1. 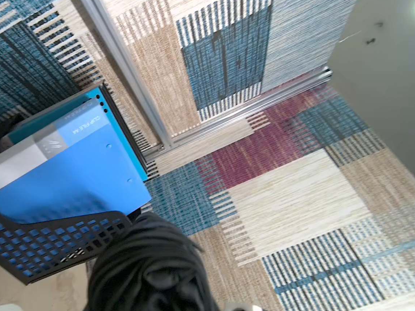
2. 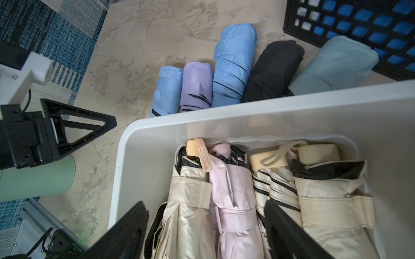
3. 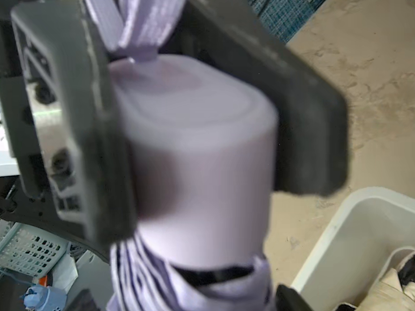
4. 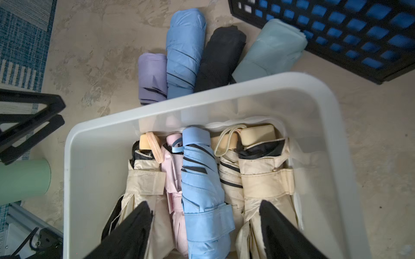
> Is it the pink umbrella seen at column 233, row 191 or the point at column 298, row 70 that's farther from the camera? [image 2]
the point at column 298, row 70
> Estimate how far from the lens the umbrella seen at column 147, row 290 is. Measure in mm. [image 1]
64 mm
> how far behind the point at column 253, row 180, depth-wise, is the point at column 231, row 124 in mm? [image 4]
30 mm
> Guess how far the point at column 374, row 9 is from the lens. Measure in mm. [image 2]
170 mm
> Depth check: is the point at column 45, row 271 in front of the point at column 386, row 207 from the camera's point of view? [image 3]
no
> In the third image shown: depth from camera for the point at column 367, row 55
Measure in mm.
572 mm
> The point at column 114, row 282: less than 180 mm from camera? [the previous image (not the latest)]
yes
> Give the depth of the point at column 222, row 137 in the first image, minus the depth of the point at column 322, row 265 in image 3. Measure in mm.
560 mm
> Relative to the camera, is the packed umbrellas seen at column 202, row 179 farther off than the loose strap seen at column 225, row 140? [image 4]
no
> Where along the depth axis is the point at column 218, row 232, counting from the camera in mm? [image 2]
198 mm
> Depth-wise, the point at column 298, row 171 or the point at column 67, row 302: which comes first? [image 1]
the point at column 67, row 302
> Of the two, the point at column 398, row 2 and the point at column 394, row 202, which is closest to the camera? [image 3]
the point at column 394, row 202
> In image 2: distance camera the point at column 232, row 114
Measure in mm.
137 mm
